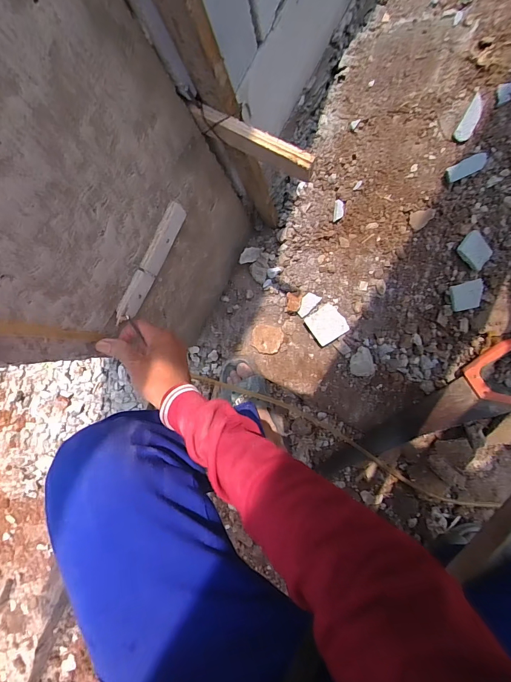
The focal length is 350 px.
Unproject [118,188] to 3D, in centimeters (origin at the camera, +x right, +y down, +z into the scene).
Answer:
(-13.0, -14.5, 33.4)

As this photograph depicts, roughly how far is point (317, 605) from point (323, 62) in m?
0.78

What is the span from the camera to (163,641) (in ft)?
1.11

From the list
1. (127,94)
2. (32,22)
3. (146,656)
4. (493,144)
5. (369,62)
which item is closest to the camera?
(32,22)

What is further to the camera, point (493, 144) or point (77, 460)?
point (493, 144)

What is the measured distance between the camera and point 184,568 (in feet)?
1.15

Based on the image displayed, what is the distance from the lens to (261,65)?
448 millimetres

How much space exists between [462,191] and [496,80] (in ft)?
0.56

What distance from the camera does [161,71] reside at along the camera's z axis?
1.030ft

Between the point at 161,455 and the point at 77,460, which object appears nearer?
the point at 77,460

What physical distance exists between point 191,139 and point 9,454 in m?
0.85

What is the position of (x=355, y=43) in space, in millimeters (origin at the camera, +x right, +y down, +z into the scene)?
(186, -555, 655)

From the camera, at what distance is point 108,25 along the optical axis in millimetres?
248

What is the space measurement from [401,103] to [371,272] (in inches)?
12.05

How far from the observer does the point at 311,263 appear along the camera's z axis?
0.76m

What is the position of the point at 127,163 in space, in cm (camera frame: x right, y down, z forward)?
(-12.0, -16.6, 32.9)

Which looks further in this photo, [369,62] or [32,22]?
[369,62]

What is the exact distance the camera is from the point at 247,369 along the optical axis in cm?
78.8

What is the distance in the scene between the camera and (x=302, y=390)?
0.80m

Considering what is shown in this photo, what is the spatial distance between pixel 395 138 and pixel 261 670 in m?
0.81

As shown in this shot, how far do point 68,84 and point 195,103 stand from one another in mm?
169

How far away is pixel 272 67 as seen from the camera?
1.556 feet

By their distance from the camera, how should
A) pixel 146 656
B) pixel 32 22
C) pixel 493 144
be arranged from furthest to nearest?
pixel 493 144 > pixel 146 656 > pixel 32 22
